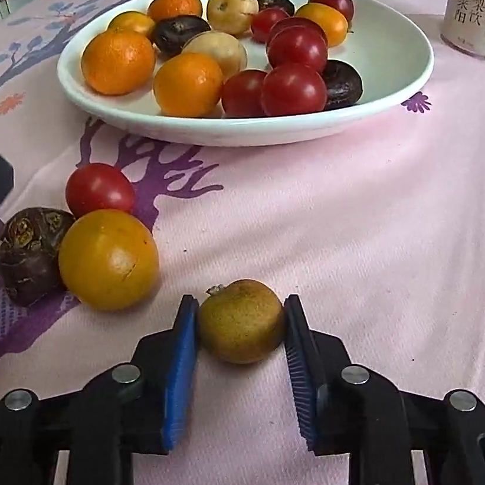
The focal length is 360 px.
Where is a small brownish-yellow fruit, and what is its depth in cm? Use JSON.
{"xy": [241, 321], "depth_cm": 10.7}
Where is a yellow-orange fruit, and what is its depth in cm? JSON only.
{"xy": [108, 258], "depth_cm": 11.4}
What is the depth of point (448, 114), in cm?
20.1
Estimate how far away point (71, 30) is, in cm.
33.7
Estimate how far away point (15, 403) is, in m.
0.063
